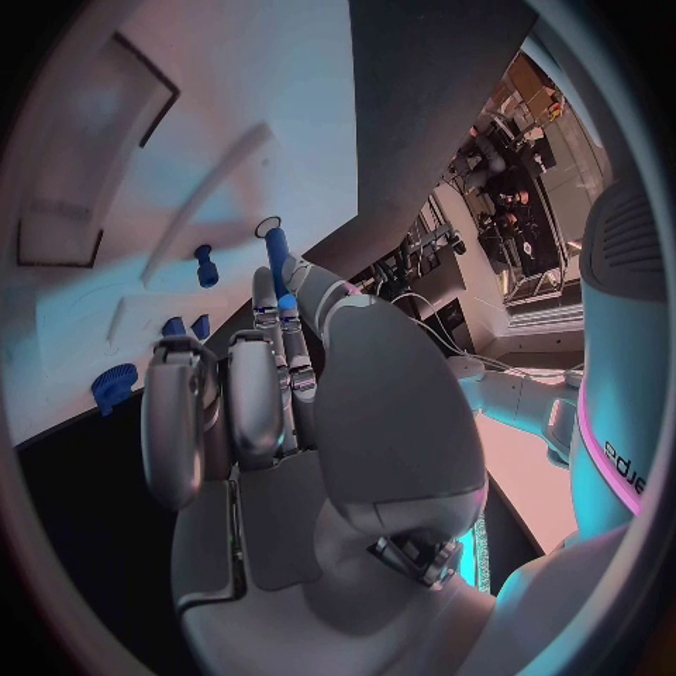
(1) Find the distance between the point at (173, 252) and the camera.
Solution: about 8.7 cm
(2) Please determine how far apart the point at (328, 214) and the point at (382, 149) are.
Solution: about 7.5 cm
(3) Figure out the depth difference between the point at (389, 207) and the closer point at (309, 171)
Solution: about 14.9 cm
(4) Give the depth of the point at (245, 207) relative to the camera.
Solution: about 10.0 cm
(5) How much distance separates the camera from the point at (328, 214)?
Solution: about 18.1 cm
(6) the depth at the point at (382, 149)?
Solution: about 12.9 cm
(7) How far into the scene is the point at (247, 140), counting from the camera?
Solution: about 6.6 cm
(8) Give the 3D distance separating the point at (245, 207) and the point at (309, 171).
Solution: about 4.8 cm
